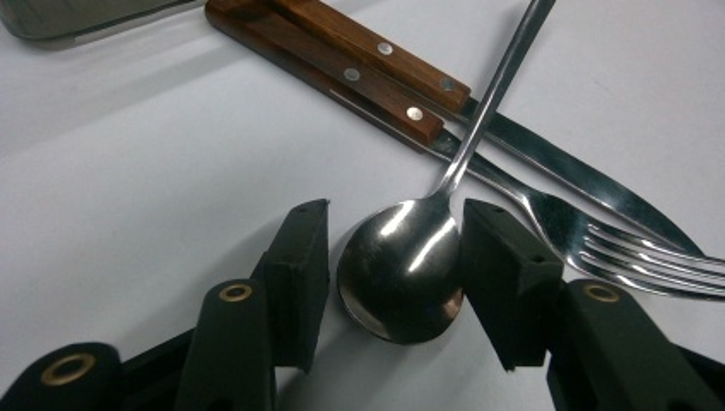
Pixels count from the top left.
1. How far does the camera sit from the wood-handled fork at 616,249?
A: 133 mm
B: 70 mm
C: 480 mm
D: 252 mm
A
2. How far does the camera sit from the wood-handled knife at 565,168?
A: 91 mm
B: 144 mm
B
3. How far does the camera sit from point 305,285?
A: 48 mm
B: 69 mm
B
4. How far does the camera sit from the steel spoon at 402,264?
A: 93 mm
B: 258 mm
C: 155 mm
A
